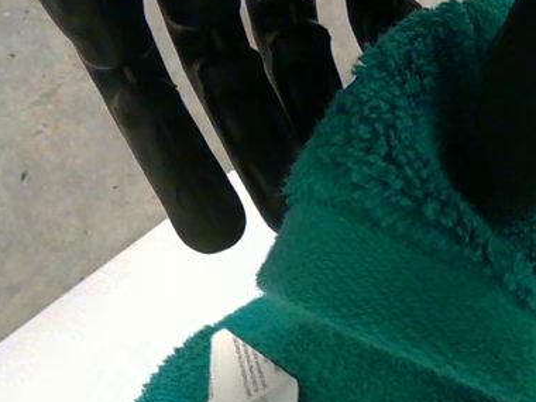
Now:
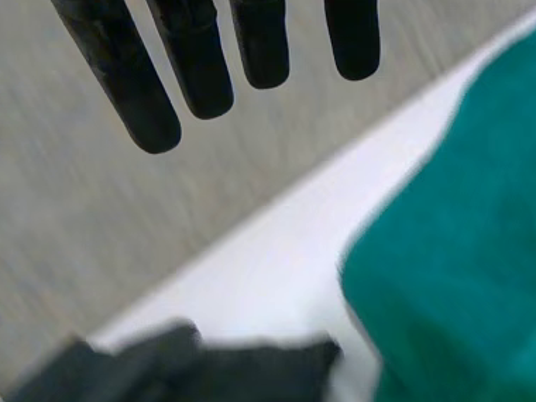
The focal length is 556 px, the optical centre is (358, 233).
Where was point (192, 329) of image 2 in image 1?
out of view
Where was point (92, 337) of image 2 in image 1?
out of view
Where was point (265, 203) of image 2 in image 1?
[64, 289]
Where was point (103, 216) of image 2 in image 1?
out of view
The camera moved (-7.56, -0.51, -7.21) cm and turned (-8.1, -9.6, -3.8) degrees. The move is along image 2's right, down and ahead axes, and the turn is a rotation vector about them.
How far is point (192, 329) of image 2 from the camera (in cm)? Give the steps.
In image 1: out of view, so can't triangulate
Depth ≈ 39.0 cm
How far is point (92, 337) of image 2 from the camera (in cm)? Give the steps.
In image 1: out of view, so can't triangulate
Depth ≈ 56.1 cm
